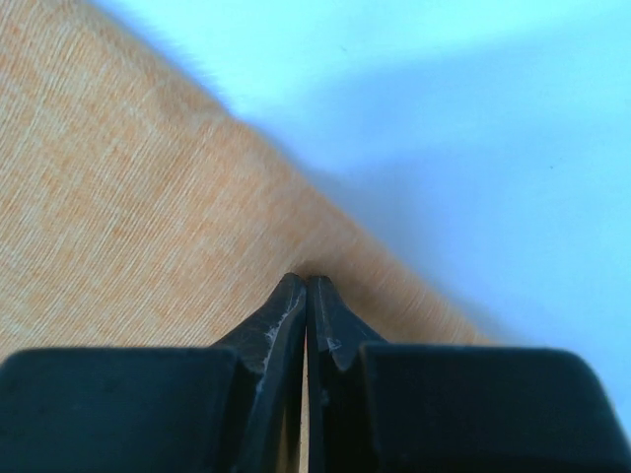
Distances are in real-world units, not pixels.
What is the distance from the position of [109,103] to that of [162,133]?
0.023 meters

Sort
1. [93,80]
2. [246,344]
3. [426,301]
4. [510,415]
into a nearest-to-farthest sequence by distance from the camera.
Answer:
[510,415], [246,344], [93,80], [426,301]

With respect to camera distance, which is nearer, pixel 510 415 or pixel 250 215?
pixel 510 415

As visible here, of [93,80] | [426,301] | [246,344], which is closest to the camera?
[246,344]

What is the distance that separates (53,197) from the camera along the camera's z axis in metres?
0.154

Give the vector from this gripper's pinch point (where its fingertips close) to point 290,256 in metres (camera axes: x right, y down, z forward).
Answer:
(-0.007, -0.009, 0.014)

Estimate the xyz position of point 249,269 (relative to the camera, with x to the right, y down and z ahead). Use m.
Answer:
(-0.027, 0.015, 0.163)

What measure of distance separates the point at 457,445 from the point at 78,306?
17.4 centimetres

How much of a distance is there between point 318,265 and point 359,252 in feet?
0.058

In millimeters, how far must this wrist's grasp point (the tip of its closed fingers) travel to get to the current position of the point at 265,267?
23

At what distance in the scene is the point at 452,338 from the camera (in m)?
0.175

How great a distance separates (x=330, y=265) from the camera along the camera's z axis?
6.47 inches

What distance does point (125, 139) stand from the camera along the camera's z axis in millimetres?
150

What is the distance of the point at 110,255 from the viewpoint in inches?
6.28

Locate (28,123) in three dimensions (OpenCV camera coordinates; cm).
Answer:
(-10.8, -4.2, 14.6)

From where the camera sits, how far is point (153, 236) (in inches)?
6.21

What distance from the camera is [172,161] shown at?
0.151 m

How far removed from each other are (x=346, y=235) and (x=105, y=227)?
9.8 cm

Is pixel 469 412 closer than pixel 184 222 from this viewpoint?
Yes

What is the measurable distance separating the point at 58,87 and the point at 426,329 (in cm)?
17.9

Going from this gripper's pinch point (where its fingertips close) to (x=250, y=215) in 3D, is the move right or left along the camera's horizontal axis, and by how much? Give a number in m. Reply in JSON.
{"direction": "left", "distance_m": 0.023}

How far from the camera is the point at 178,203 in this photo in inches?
6.12

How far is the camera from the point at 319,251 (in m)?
0.163

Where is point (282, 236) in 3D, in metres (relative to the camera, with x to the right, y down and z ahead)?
(-0.013, 0.001, 0.161)

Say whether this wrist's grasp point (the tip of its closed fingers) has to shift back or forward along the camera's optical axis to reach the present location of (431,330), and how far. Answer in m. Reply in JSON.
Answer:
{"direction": "forward", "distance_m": 0.025}

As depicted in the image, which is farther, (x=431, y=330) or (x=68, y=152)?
(x=431, y=330)

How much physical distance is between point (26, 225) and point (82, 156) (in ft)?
0.121
